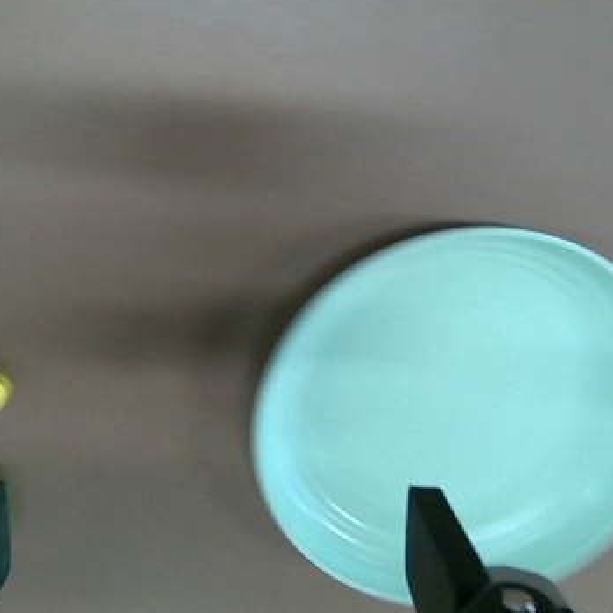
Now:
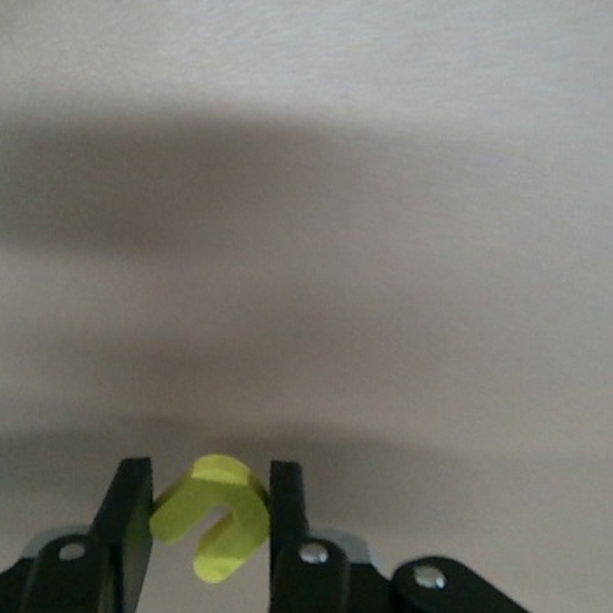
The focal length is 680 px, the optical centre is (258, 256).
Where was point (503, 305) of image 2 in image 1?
[74, 145]
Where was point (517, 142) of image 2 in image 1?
[66, 46]
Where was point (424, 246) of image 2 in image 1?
[21, 110]
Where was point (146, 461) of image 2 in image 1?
on the gripper
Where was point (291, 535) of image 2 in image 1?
on the gripper
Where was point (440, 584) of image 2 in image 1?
on the gripper
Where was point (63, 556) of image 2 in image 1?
on the gripper
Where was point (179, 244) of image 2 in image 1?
out of view
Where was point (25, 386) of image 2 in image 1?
out of view
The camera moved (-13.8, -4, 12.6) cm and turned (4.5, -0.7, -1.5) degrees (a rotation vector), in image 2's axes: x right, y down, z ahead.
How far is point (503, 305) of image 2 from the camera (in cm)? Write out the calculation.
In image 1: (74, 145)
Lens distortion: small
Without the rotation = (74, 145) rotated by (-4.5, 0.7, 1.5) degrees = (87, 195)
Shift in x = 87 - 503 = -416 px
Pixels from centre = 87 - 258 = -171 px
Depth = (focal length * move right - pixels from centre * move ahead) / shift = (680 * (-13.8) - (-171) * 12.6) / (-416) = (-9384 - (-2154.6)) / (-416) = -7229.4 / (-416) = 17.4 cm
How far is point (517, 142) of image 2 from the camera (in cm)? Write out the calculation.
In image 1: (66, 46)
Lens distortion: small
Without the rotation = (66, 46) rotated by (-4.5, 0.7, 1.5) degrees = (84, 99)
Shift in x = 84 - 517 = -433 px
Pixels from centre = 84 - 258 = -174 px
Depth = (focal length * move right - pixels from centre * move ahead) / shift = (680 * (-13.8) - (-174) * 12.6) / (-433) = (-9384 - (-2192.4)) / (-433) = -7191.6 / (-433) = 16.6 cm
